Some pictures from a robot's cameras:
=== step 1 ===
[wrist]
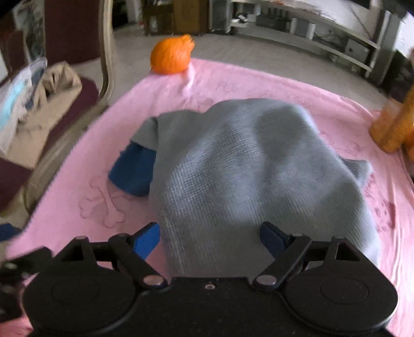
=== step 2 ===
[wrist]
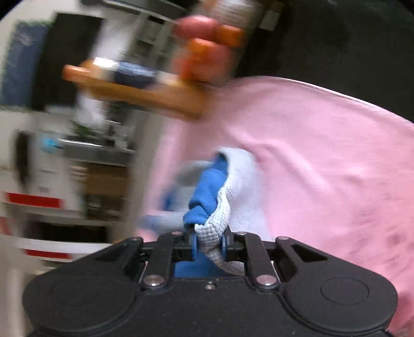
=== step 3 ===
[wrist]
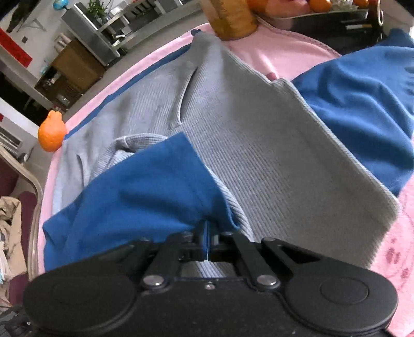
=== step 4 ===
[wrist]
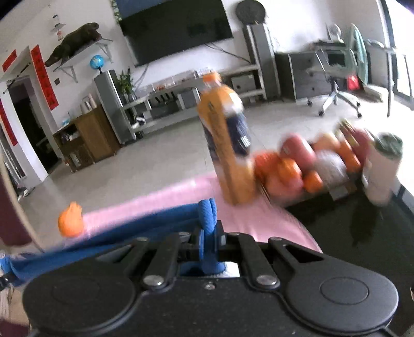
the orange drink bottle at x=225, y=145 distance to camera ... 352 millimetres
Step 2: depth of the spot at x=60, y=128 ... 2024 millimetres
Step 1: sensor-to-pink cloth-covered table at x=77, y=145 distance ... 286 millimetres
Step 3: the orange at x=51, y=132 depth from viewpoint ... 374 millimetres
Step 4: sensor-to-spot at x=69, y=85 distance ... 1784 millimetres
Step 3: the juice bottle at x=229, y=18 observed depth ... 244 millimetres
